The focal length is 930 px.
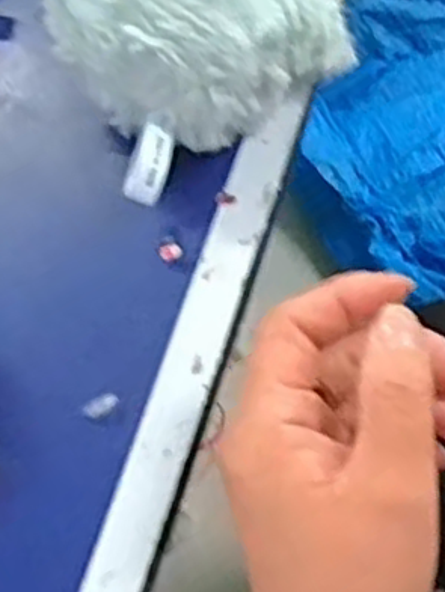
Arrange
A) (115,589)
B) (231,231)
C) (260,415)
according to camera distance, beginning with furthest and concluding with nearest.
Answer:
(231,231) > (115,589) > (260,415)

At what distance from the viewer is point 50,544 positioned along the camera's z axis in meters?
0.34

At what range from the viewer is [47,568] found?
1.131ft

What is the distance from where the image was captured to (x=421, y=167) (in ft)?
3.09

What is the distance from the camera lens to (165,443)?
33.5 centimetres

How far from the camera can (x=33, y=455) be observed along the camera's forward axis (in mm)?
349

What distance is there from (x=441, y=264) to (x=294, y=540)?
1.981ft

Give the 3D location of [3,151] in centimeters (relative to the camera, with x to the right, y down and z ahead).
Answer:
(-9.0, -6.0, 39.9)

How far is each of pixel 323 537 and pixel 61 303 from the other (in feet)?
0.54

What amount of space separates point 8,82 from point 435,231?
60.2 centimetres

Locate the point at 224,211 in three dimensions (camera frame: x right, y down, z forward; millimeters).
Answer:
(1, -33, 369)

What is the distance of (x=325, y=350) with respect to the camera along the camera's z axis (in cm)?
30.6

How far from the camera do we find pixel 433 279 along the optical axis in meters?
0.83

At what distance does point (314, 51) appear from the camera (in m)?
0.37

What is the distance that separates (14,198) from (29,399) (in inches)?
3.44

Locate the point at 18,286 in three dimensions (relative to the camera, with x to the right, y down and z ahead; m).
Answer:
(-0.080, -0.004, 0.381)

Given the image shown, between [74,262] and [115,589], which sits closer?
[115,589]

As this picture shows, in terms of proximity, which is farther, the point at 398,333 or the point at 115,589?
the point at 115,589

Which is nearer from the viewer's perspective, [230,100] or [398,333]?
[398,333]

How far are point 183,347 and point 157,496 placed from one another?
5.5cm

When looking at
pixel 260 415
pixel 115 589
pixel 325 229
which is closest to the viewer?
pixel 260 415

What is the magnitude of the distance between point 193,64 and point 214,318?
0.09 meters

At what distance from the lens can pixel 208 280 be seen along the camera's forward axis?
35.7cm
